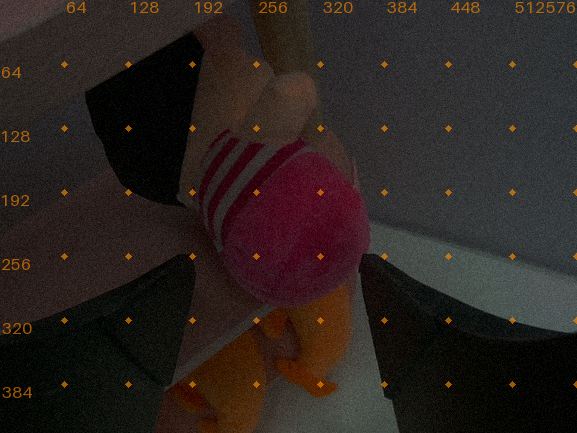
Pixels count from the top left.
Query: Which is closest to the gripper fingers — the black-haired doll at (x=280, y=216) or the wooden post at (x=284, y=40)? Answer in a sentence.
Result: Looking at the black-haired doll at (x=280, y=216) and the wooden post at (x=284, y=40), the one closer to the robot's fingers is the black-haired doll.
